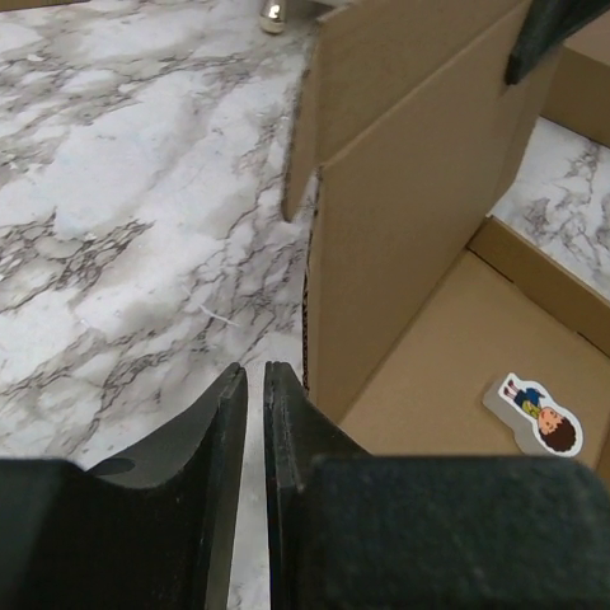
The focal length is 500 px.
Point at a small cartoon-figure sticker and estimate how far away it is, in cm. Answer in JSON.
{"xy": [545, 426], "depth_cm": 25.7}
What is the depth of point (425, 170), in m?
0.178
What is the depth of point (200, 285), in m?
0.287
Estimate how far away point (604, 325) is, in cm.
29.8
